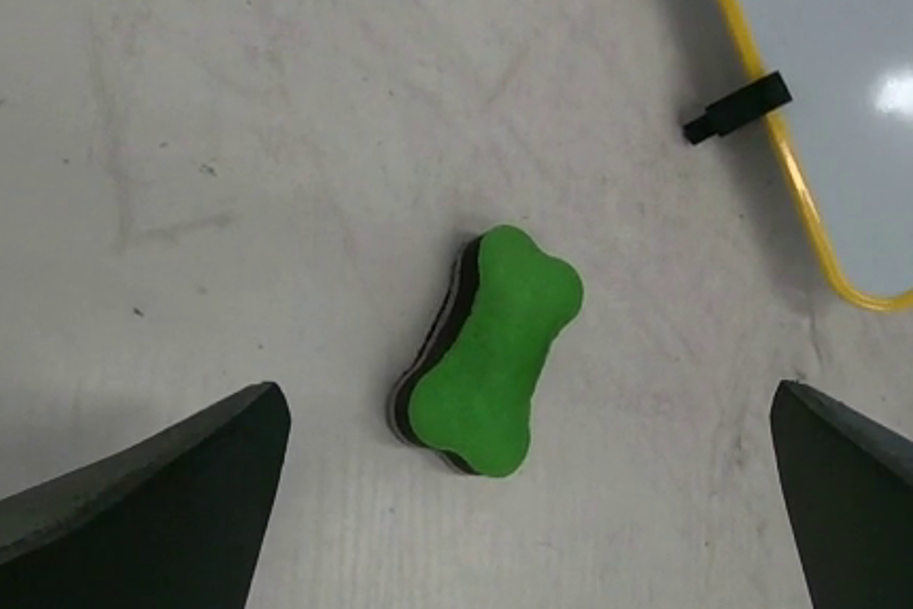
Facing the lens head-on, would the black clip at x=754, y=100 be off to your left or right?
left
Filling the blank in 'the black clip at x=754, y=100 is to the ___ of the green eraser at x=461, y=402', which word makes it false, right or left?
left
